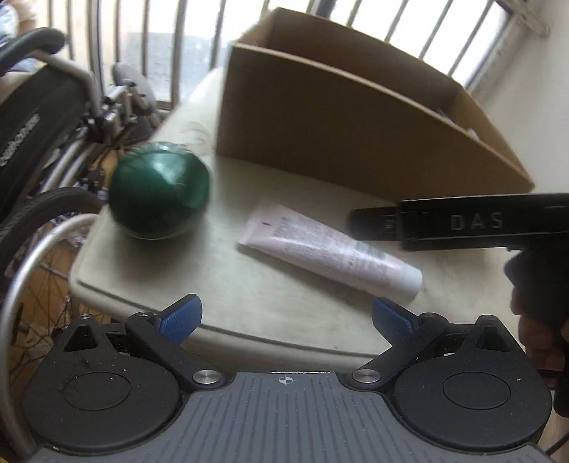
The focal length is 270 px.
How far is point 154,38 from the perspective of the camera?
58.1 centimetres

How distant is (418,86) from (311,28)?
19.9 centimetres

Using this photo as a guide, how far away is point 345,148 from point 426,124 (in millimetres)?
64

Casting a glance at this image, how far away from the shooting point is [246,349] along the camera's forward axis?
0.480ft

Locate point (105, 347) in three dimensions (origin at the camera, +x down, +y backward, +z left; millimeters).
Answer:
(35, -64, 55)

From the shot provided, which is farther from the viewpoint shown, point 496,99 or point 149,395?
point 496,99

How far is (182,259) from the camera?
168 millimetres

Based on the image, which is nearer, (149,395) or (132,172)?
(149,395)

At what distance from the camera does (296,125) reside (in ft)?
0.589

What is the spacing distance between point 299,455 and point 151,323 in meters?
0.073

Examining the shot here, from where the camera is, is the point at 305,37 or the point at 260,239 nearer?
the point at 260,239

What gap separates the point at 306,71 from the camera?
146 mm

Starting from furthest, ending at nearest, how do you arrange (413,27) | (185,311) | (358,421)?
(413,27) → (185,311) → (358,421)

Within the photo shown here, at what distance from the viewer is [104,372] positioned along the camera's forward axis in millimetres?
53

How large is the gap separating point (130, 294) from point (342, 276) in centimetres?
13.6

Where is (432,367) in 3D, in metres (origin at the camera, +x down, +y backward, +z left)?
(0.037, -0.058, -0.040)

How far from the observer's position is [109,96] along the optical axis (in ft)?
1.145

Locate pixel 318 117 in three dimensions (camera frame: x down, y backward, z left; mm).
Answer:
(-78, -172, -23)

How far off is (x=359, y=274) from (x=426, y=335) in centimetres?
9.6

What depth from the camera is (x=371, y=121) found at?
0.170 m

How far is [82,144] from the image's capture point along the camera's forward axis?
12.47 inches

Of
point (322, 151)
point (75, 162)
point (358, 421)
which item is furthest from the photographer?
point (75, 162)
